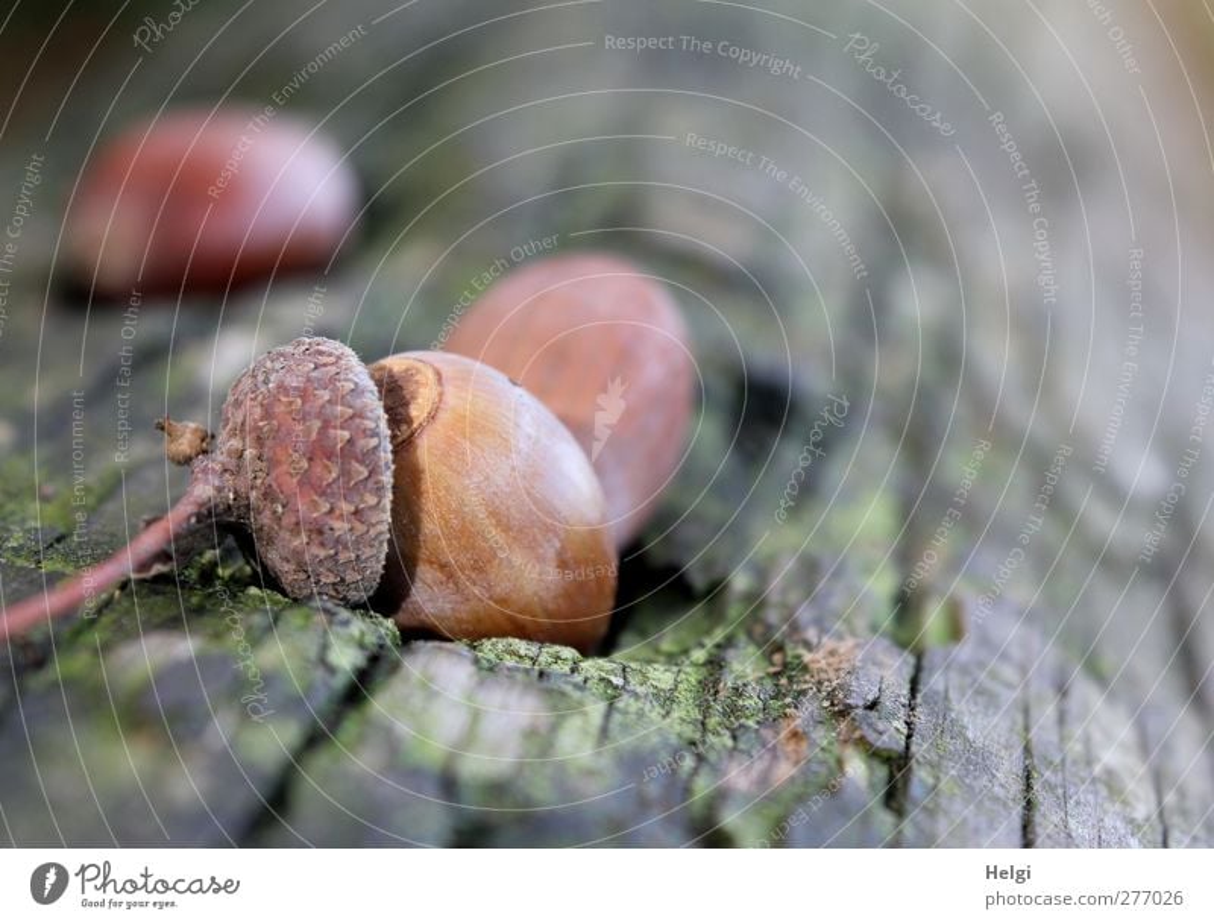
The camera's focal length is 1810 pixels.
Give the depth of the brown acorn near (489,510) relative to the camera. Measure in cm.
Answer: around 10.8 centimeters
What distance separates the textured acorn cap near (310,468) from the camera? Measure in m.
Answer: around 0.102 meters
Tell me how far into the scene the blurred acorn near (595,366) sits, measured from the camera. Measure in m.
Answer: around 0.134 meters
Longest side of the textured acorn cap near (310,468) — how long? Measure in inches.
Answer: around 0.6 inches
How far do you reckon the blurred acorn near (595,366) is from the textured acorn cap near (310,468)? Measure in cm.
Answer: around 3.6 centimeters
